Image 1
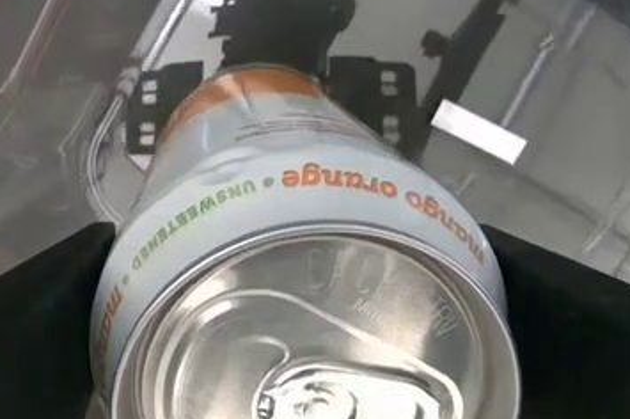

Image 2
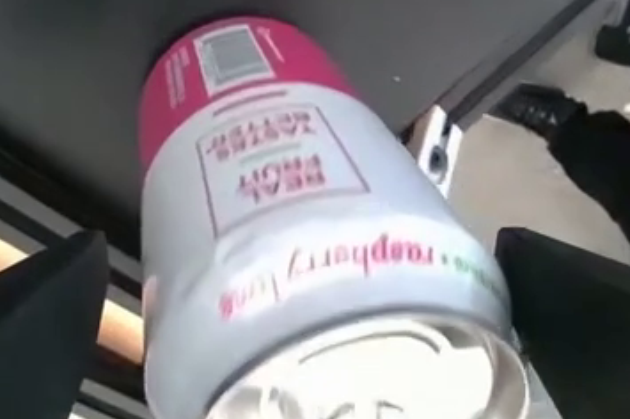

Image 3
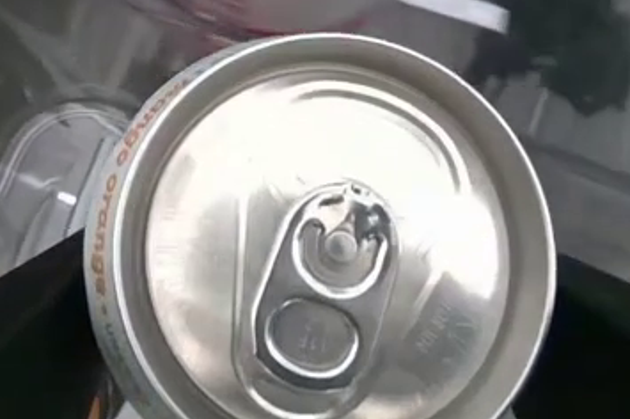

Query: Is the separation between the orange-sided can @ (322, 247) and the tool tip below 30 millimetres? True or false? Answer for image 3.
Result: false
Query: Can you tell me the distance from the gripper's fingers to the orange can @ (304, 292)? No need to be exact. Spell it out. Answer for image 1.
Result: thirty-four millimetres
